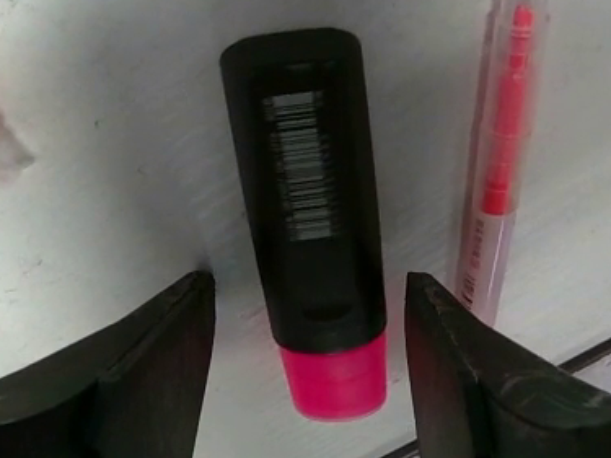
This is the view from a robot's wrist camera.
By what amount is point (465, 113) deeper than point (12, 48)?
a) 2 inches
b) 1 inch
b

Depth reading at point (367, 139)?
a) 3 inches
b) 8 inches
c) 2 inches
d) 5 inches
d

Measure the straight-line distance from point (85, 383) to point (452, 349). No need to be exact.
2 inches

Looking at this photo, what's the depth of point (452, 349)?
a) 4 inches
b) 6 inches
a

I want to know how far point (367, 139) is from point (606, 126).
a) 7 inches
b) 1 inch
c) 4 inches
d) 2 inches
d

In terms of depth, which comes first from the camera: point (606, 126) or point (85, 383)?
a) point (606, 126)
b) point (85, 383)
b

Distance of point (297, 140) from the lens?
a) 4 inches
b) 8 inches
a

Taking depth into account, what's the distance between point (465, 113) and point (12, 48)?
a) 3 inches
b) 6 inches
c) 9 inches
a

